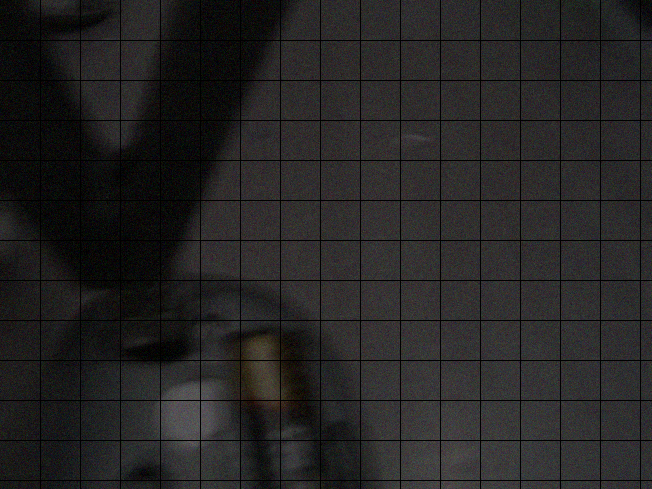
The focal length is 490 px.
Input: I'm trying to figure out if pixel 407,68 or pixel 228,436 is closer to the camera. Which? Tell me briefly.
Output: Pixel 228,436 is the nearer one.
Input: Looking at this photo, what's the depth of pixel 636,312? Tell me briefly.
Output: Depth: 16 cm.
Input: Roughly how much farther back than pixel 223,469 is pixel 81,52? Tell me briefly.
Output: It's 12 cm deeper.
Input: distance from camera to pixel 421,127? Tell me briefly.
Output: Roughly 20 cm.
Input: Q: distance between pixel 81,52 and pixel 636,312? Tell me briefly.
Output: I'd say 21 cm.
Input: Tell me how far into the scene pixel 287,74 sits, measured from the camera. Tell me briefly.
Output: Maybe 20 cm.
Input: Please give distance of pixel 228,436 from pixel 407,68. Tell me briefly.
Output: Just about 18 cm.
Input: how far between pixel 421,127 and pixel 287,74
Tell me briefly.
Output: They're about 6 cm apart.
